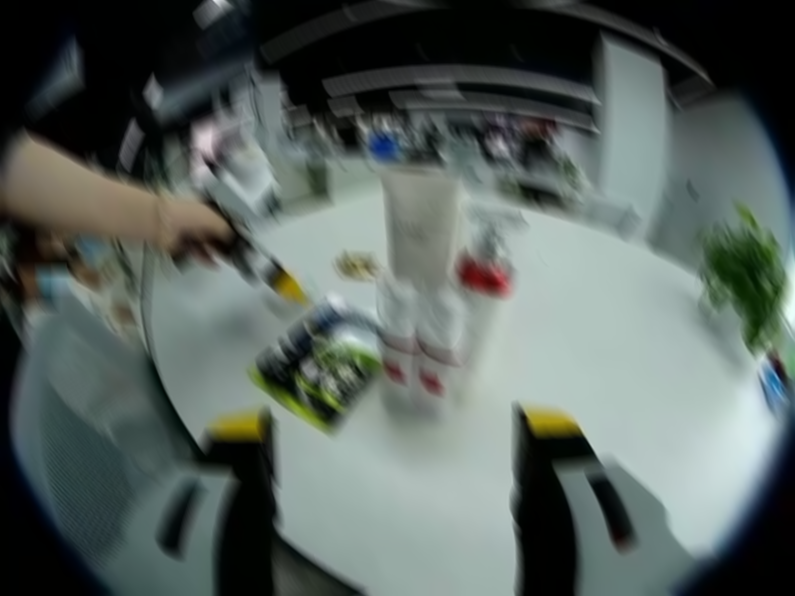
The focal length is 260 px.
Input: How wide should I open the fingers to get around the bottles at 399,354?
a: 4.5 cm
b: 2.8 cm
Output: b
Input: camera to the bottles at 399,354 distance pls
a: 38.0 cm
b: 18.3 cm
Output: b
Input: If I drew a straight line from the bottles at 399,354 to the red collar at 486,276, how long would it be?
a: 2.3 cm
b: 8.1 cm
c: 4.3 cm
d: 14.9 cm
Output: b
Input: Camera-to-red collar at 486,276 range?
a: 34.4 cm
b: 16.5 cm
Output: b
